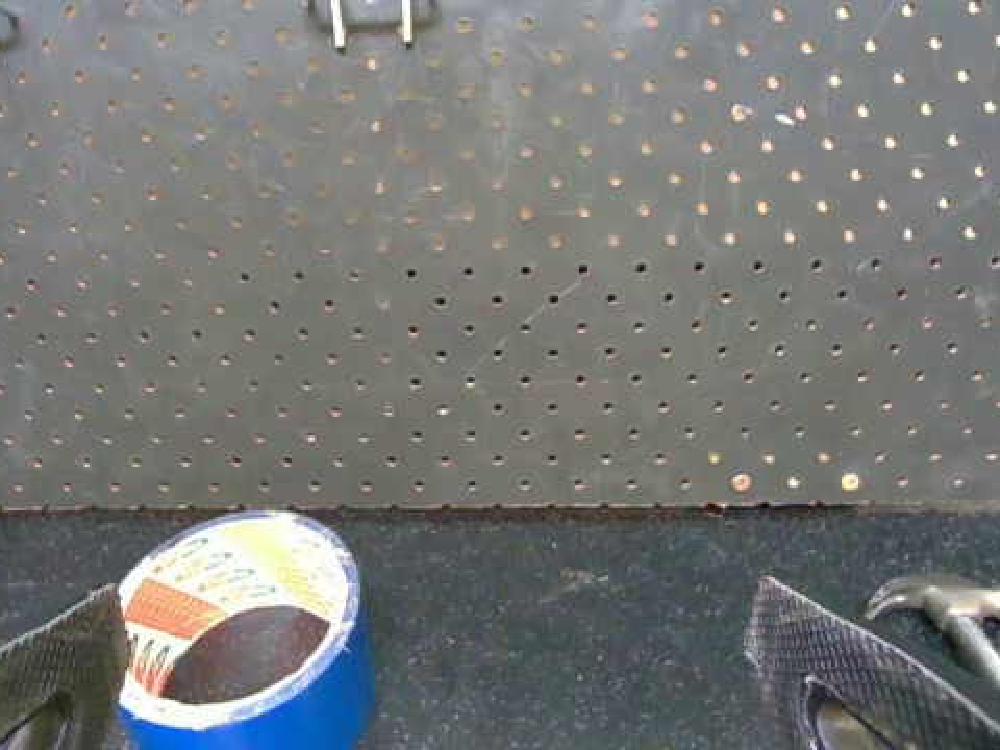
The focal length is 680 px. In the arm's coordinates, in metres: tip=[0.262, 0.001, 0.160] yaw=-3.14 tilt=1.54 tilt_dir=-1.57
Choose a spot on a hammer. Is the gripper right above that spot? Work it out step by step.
Hammer: pixel (957, 603)
Spot straight below the gripper: below the image
Gap right in the image ≈ 0.192 m
Gap up in the image ≈ 0.116 m
Image right, in the arm's axes = (cos(yaw), sin(yaw)) = (cos(-3.14), sin(-3.14)) = (-1.000, -0.002)
Image up, in the arm's axes = (-sin(yaw), cos(yaw)) = (0.002, -1.000)
Move = gap right · image right + gap up · image up = 0.192 · (-1.000, -0.002) + 0.116 · (0.002, -1.000) = (-0.192, -0.116) m
Target = tip + move = (0.262, 0.001) + (-0.192, -0.116) = (0.070, -0.115) m
Length of the move = √((-0.192)² + (-0.116)²) = 0.224 m
Lined up (within 0.02 m)? 0.224 ≥ 0.02, so no
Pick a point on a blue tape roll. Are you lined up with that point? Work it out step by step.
Blue tape roll: pixel (305, 715)
Spot straight below the gripper: below the image
Gap right in the image ≈ -0.046 m
Gap up in the image ≈ 0.056 m
Image right, in the arm's axes = (cos(yaw), sin(yaw)) = (cos(-3.14), sin(-3.14)) = (-1.000, -0.002)
Image up, in the arm's axes = (-sin(yaw), cos(yaw)) = (0.002, -1.000)
Move = gap right · image right + gap up · image up = -0.046 · (-1.000, -0.002) + 0.056 · (0.002, -1.000) = (0.046, -0.056) m
Target = tip + move = (0.262, 0.001) + (0.046, -0.056) = (0.308, -0.055) m
Length of the move = √(0.046² + (-0.056)²) = 0.072 m
Lined up (within 0.02 m)? 0.072 ≥ 0.02, so no
